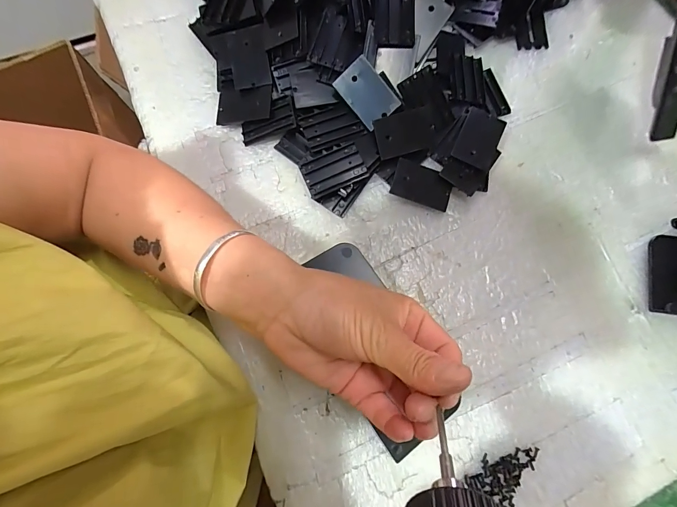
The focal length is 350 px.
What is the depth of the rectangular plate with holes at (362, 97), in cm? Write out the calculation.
Edges: (348, 67), (387, 116)
True span: about 5.7 cm
Span in pixels = sqrt((387 - 348)^2 + (116 - 67)^2) = 63 px
Depth = focal length * true span / span in pixels = 350 * 5.7 / 63 = 31.7 cm
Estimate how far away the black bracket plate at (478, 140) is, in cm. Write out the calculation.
Edges: (488, 113), (465, 163)
True span: about 5.0 cm
Span in pixels = sqrt((488 - 465)^2 + (163 - 113)^2) = 55 px
Depth = focal length * true span / span in pixels = 350 * 5.0 / 55 = 31.8 cm
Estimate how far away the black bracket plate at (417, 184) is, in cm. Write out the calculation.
Edges: (394, 174), (449, 194)
True span: about 5.5 cm
Span in pixels = sqrt((449 - 394)^2 + (194 - 174)^2) = 59 px
Depth = focal length * true span / span in pixels = 350 * 5.5 / 59 = 32.6 cm
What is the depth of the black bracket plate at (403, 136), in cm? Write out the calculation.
Edges: (375, 138), (433, 124)
True span: about 5.4 cm
Span in pixels = sqrt((433 - 375)^2 + (138 - 124)^2) = 60 px
Depth = focal length * true span / span in pixels = 350 * 5.4 / 60 = 31.5 cm
